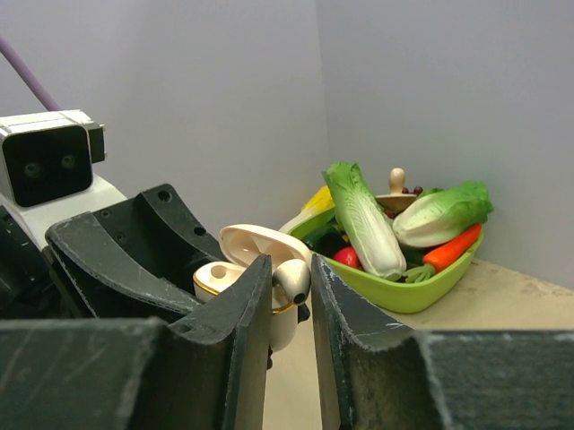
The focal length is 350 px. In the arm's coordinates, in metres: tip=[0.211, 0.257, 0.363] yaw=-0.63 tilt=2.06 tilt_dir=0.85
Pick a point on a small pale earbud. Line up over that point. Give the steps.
Small pale earbud: pixel (291, 273)
Spot straight below the gripper: (290, 262)
Offset right in the picture ≈ 0.001 m
Offset up in the picture ≈ -0.009 m
Picture right, in the arm's axes = (cos(yaw), sin(yaw)) = (cos(-0.63), sin(-0.63)) = (0.808, -0.589)
Picture up, in the arm's axes = (-sin(yaw), cos(yaw)) = (0.589, 0.808)
Move = offset right × picture right + offset up × picture up = 0.001 × (0.808, -0.589) + (-0.009) × (0.589, 0.808) = (-0.004, -0.008) m
Target = tip + move = (0.211, 0.257) + (-0.004, -0.008) = (0.207, 0.249) m
Length of the move = √((-0.004)² + (-0.008)²) = 0.009 m
Lined up to begin with (within 0.02 m)? 0.009 < 0.02, so yes
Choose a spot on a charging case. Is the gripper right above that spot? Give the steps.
Charging case: pixel (244, 242)
Spot straight below the gripper: (290, 262)
Offset right in the picture ≈ -0.023 m
Offset up in the picture ≈ 0.023 m
Picture right, in the arm's axes = (cos(yaw), sin(yaw)) = (cos(-0.63), sin(-0.63)) = (0.808, -0.589)
Picture up, in the arm's axes = (-sin(yaw), cos(yaw)) = (0.589, 0.808)
Move = offset right × picture right + offset up × picture up = -0.023 × (0.808, -0.589) + 0.023 × (0.589, 0.808) = (-0.005, 0.032) m
Target = tip + move = (0.211, 0.257) + (-0.005, 0.032) = (0.206, 0.289) m
Length of the move = √((-0.005)² + 0.032²) = 0.032 m
Lined up (within 0.02 m)? 0.032 ≥ 0.02, so no
